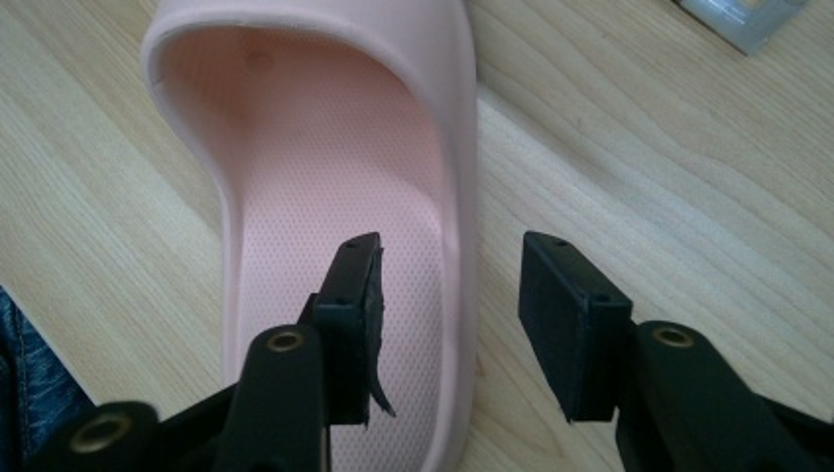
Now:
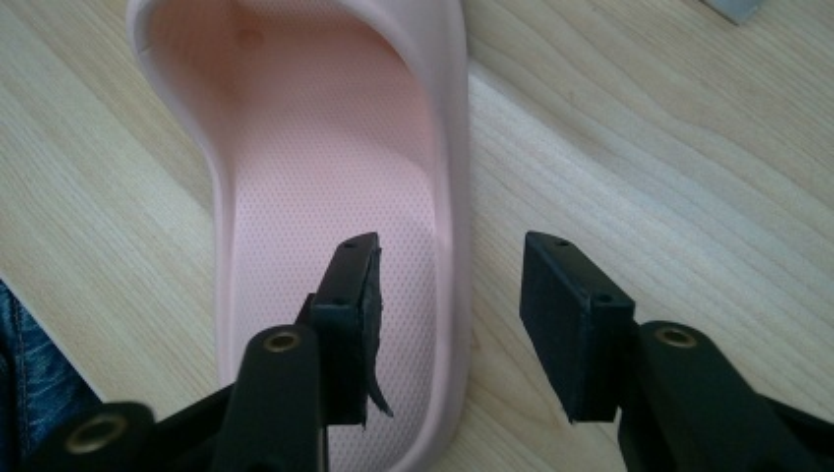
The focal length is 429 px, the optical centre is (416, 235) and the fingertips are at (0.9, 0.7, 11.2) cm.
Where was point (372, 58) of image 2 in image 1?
[381, 85]
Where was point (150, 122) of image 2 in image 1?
[159, 140]
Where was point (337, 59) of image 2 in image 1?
[346, 85]
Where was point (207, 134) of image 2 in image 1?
[216, 160]
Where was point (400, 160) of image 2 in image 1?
[407, 186]
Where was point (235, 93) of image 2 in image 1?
[244, 117]
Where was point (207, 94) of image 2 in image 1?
[218, 120]
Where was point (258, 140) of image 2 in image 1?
[267, 165]
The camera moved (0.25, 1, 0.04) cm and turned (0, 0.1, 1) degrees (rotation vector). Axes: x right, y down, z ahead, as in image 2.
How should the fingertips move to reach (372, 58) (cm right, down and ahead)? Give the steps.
Match in image 1: (381, 85)
Lens distortion: small
Without the rotation = (381, 85) rotated by (0, -0.1, -1) degrees = (378, 86)
Parallax in y = 86 − 58 = 28 px
Pixels from centre = 86 − 235 = -149 px
Depth = (focal length × move down − pixels from centre × move ahead) / parallax = (429 × 1 − (-149) × 0.04) / 28 = (429 − (-5.96)) / 28 = 434.96 / 28 = 15.5 cm
Right of the camera = (x − centre x) × depth / focal length = (372 − 416) × 15.5 / 429 = -1.6 cm
Down from the camera = (y − centre y) × depth / focal length = (58 − 235) × 15.5 / 429 = -6.4 cm
Offset = (right, down, depth) − fingertips = (-1.6, -6.4, 15.5) − (0.9, 0.7, 11.2) = (-2.5, -7.1, 4.3) cm
Would closing now pinch that exact spot? no
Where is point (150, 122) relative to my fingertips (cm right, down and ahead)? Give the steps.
Match in image 1: (159, 140)
Lens distortion: small
Without the rotation = (159, 140) rotated by (0, -0.1, -1) degrees = (156, 144)
Parallax in y = 144 − 122 = 22 px
Pixels from centre = 144 − 235 = -91 px
Depth = (focal length × move down − pixels from centre × move ahead) / parallax = (429 × 1 − (-91) × 0.04) / 22 = (429 − (-3.64)) / 22 = 432.64 / 22 = 19.7 cm
Right of the camera = (x − centre x) × depth / focal length = (150 − 416) × 19.7 / 429 = -12.2 cm
Down from the camera = (y − centre y) × depth / focal length = (122 − 235) × 19.7 / 429 = -5.2 cm
Offset = (right, down, depth) − fingertips = (-12.2, -5.2, 19.7) − (0.9, 0.7, 11.2) = (-13.1, -5.9, 8.5) cm
Would closing now pinch that exact spot? no
